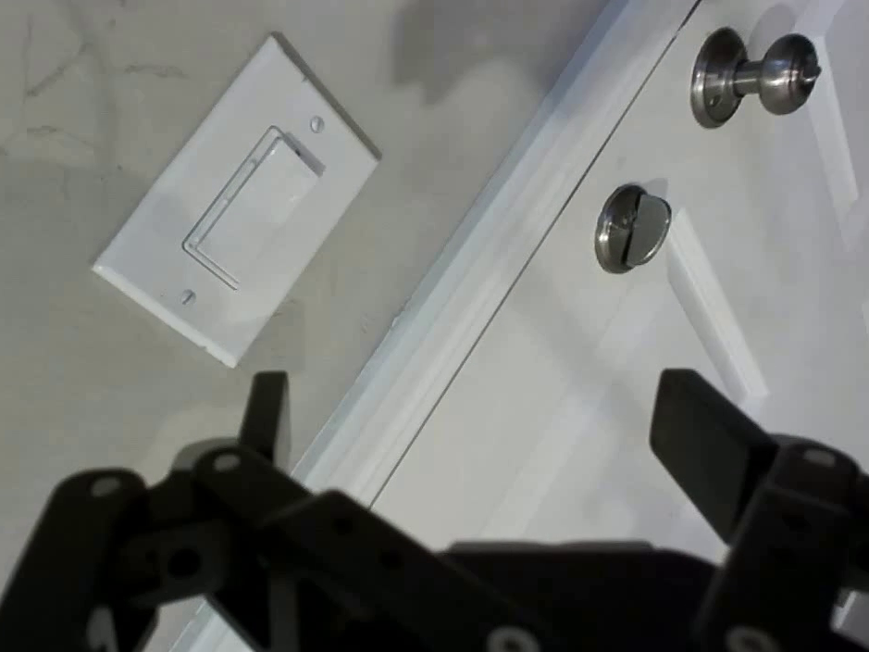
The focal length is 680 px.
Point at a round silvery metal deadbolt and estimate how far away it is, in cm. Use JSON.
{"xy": [635, 214], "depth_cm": 46.8}
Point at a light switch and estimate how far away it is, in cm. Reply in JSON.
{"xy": [248, 214], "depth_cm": 29.4}
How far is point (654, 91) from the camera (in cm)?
46.2
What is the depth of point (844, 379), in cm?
81.4
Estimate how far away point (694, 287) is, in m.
0.557
